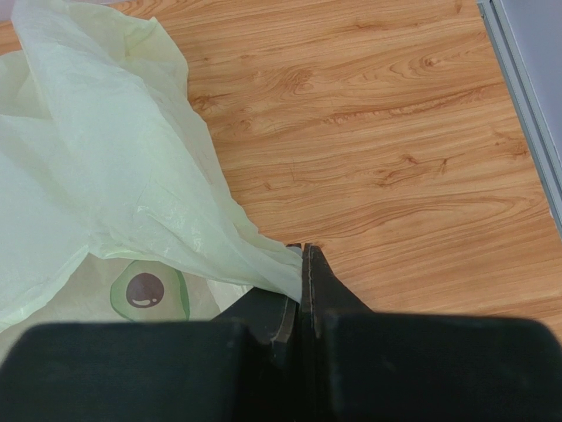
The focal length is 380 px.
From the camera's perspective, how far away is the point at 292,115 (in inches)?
16.74

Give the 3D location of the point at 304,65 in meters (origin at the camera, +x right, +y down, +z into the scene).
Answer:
(0.028, -0.169, 0.437)

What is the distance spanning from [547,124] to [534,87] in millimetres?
53

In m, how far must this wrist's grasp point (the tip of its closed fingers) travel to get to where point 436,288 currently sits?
0.291

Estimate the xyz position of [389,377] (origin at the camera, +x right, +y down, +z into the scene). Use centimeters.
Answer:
(0.9, 1.4, 3.0)

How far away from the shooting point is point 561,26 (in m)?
0.418

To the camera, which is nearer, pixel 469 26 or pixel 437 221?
pixel 437 221

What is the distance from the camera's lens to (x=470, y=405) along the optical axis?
0.094ft

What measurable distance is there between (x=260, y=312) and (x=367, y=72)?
0.412 m

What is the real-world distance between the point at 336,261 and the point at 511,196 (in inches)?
8.28

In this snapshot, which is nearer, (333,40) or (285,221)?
(285,221)

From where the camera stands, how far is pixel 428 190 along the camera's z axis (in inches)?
16.01

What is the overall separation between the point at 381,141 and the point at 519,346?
0.408 metres

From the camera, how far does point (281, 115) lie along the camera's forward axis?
0.426m

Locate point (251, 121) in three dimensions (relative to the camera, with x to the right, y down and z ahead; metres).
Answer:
(-0.032, -0.101, 0.424)

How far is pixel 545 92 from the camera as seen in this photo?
460 mm

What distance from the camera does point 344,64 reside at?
17.20 inches

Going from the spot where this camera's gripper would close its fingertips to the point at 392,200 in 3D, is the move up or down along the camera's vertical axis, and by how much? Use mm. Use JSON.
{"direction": "up", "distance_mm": 28}

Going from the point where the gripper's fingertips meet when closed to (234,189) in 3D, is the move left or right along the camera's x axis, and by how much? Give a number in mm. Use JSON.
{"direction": "left", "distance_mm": 57}

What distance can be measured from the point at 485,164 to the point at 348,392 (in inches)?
17.64

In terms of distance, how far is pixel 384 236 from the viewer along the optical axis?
1.305ft

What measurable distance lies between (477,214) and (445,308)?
0.356 feet

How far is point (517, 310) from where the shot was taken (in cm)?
38.1

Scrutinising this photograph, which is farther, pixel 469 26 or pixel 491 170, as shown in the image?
pixel 469 26

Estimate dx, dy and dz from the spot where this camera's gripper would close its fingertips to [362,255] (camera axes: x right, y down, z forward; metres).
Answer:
(0.078, 0.030, 0.245)
